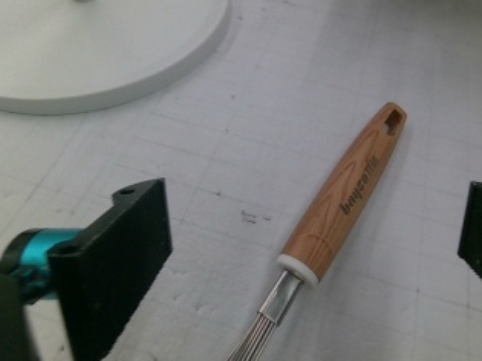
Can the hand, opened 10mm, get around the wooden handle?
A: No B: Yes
A
